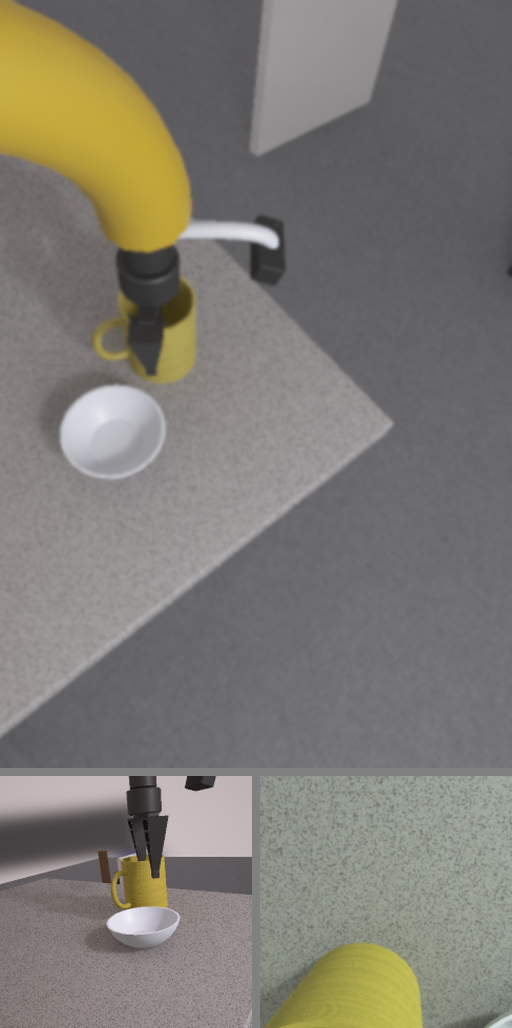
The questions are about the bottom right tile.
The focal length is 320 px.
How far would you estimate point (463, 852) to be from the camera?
214mm

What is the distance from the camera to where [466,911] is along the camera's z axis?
0.219m

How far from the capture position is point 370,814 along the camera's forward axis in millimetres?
215

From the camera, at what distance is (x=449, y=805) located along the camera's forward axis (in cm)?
21.1
